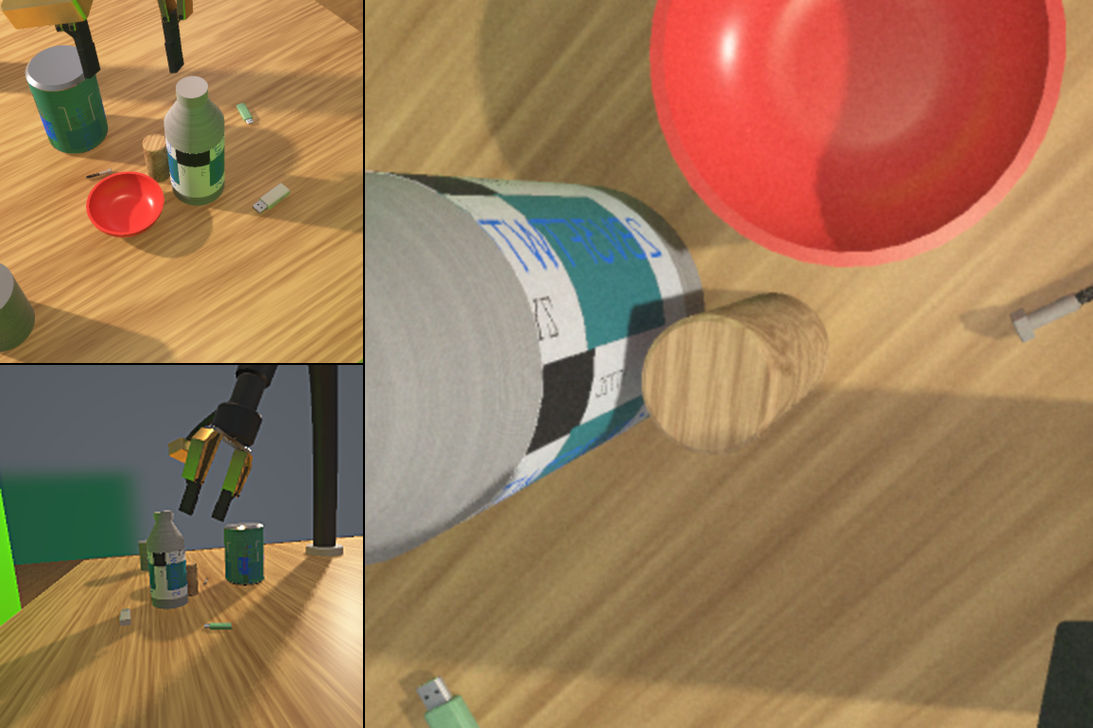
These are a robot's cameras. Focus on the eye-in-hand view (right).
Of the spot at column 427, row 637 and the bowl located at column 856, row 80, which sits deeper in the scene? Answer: The more distant is the spot at column 427, row 637.
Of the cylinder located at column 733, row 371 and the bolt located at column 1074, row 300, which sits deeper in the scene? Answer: The more distant is the bolt.
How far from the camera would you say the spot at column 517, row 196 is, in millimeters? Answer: Somewhere near 189 mm.
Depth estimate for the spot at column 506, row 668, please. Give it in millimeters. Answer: I'd estimate 277 mm.
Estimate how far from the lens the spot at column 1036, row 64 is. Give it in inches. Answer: 8.1 in or so.
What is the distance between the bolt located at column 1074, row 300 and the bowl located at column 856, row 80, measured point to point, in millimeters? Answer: ~67 mm
